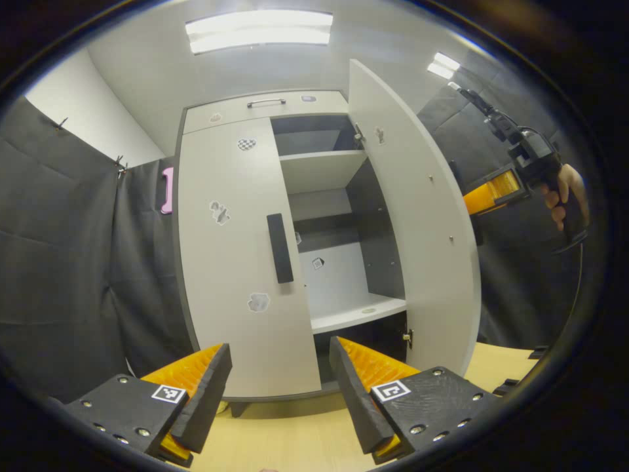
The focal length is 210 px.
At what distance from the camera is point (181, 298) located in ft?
1.193

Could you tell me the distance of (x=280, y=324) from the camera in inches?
15.16

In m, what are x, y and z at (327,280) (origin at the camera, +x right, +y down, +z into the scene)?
(0.047, 0.170, 0.702)

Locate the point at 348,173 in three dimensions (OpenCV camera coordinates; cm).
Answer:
(11.5, -22.4, 63.7)

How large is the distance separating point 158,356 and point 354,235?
1140 millimetres

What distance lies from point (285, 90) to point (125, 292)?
4.035ft

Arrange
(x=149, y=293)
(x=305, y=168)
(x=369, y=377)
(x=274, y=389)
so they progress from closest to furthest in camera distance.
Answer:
(x=369, y=377)
(x=274, y=389)
(x=305, y=168)
(x=149, y=293)

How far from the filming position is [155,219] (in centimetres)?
87.3

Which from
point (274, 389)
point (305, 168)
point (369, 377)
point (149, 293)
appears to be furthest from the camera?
point (149, 293)

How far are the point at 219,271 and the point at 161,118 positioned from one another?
100.96 inches

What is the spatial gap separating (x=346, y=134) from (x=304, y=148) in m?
0.190

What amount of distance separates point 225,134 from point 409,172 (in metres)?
0.464

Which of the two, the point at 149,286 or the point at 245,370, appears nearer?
the point at 245,370

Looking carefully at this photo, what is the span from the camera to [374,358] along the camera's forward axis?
107 mm

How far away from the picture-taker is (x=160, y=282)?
2.621ft

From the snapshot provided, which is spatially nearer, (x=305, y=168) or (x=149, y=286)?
(x=305, y=168)

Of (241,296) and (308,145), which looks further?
(308,145)

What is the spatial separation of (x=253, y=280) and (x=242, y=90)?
2.258 metres

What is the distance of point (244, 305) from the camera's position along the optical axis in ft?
1.255

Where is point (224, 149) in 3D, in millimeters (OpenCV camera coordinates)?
(-218, -251, 453)

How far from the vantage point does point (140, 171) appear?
0.906 meters

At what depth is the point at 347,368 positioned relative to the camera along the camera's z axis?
99 millimetres

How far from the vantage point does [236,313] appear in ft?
1.237
